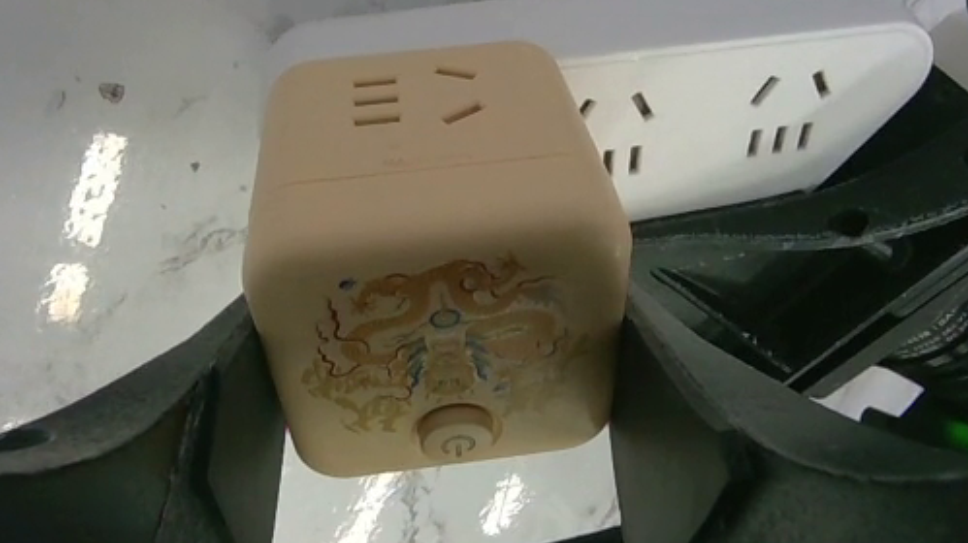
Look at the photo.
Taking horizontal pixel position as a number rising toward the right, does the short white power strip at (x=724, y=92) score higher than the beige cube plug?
Yes
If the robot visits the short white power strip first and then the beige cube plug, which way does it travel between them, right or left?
Left
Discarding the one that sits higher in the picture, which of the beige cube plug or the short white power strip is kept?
The beige cube plug
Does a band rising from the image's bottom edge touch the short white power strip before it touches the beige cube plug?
No
